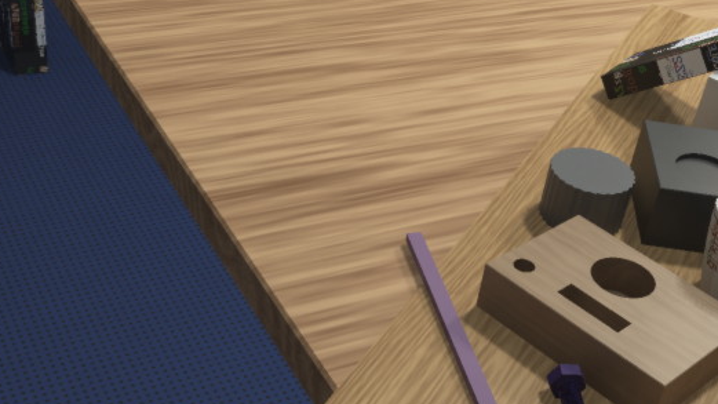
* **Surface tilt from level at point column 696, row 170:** 0°
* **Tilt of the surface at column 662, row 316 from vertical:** 90°
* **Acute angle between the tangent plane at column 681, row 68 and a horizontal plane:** 90°
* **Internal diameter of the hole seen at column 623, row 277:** 3.3 centimeters
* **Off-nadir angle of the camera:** 56°
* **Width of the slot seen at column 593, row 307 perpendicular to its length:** 1.1 centimeters
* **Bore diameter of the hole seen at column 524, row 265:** 1.1 centimeters
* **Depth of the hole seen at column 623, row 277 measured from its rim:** 2.1 centimeters
